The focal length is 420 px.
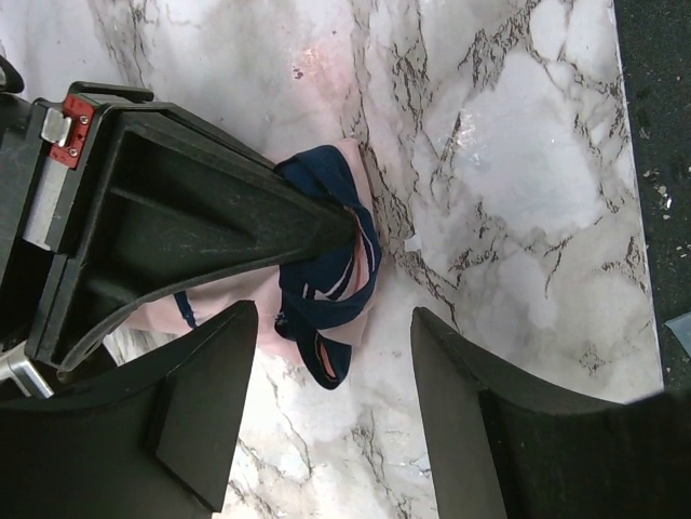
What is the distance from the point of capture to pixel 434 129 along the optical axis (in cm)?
14.8

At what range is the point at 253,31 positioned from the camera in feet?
0.572

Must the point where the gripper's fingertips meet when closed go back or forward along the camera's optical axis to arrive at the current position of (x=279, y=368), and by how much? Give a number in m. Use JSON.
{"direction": "forward", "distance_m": 0.055}

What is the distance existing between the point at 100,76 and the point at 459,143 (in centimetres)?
19.6

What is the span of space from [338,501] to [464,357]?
0.146 meters

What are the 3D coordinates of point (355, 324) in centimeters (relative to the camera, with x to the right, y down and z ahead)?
(0.3, 2.3, 16.4)

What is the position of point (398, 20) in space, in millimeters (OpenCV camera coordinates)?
(18, -85, 147)

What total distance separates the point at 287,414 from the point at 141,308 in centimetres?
9.1

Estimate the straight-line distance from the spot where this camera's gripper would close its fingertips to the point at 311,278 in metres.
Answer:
0.016

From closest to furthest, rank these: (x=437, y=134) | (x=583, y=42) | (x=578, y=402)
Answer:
(x=578, y=402)
(x=583, y=42)
(x=437, y=134)

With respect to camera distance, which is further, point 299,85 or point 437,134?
point 299,85

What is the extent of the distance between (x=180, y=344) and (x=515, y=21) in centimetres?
13.6

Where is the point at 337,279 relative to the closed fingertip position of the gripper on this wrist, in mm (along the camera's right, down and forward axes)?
(2, -13, 2)

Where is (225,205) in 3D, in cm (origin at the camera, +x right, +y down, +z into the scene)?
(-4.3, -2.0, 14.6)

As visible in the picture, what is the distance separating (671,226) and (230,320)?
0.133 meters

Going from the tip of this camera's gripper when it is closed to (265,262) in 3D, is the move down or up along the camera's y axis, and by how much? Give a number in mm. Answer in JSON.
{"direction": "up", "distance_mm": 20}

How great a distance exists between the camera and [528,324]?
0.480ft

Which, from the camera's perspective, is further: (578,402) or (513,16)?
(513,16)

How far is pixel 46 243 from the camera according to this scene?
0.129m

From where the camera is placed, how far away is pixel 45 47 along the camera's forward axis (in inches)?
9.43

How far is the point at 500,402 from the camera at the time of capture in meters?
0.067

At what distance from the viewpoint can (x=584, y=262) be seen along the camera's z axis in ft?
0.441

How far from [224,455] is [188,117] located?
117mm

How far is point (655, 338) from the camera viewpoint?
0.129 m

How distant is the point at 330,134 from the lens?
16.7 centimetres

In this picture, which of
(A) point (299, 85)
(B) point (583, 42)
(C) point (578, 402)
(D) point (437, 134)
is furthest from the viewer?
(A) point (299, 85)
